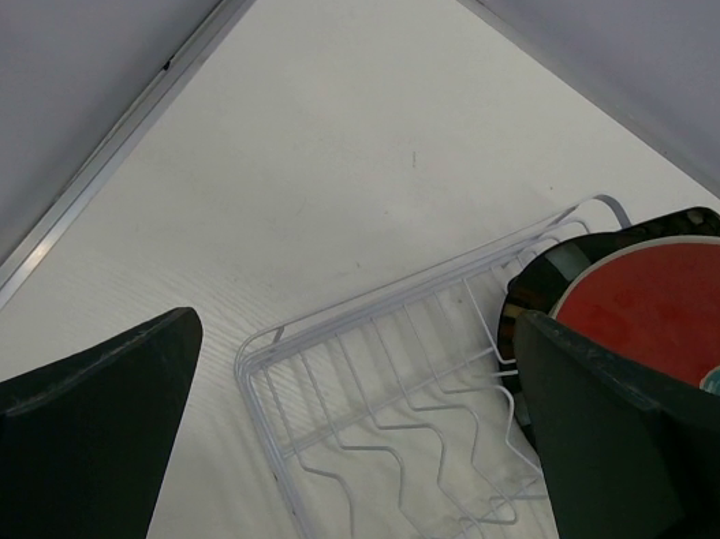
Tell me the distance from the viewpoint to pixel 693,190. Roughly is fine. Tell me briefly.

Looks like 582 millimetres.

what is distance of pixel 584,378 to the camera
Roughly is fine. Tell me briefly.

It's 100 millimetres away.

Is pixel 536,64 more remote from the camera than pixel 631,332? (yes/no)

yes

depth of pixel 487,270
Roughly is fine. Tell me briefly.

Somewhere near 472 millimetres.

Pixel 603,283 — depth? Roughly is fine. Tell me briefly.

That's 290 millimetres.

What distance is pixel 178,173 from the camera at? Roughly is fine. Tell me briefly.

The depth is 407 millimetres.

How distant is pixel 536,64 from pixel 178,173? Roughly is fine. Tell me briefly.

About 383 millimetres apart.

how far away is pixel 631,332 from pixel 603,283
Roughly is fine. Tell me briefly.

Looks like 31 millimetres.

